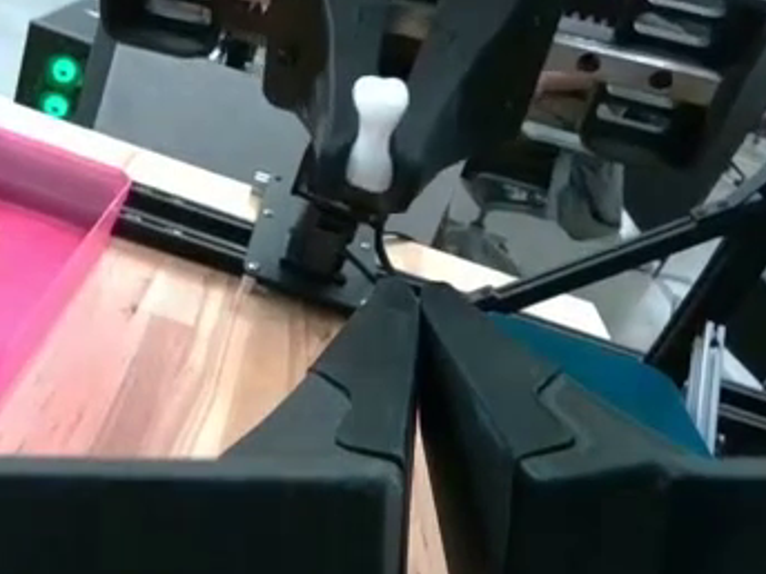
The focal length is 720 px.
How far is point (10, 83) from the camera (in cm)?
273.7
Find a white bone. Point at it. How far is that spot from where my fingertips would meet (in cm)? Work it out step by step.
Where the fingertips would meet: pixel (423, 318), depth ≈ 11.0 cm
White bone: pixel (375, 136), depth ≈ 14.2 cm
Forward = object depth − fingertip depth = 14.2 − 11.0 = 3.2 cm
Right of the fingertips ≈ -0.6 cm
Down from the fingertips ≈ -3.0 cm
Total distance = √(forward² + right² + down²) = √(3.2² + (-0.6)² + (-3.0)²) = 4.4 cm
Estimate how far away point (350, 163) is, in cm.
14.3
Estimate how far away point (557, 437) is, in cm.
6.1
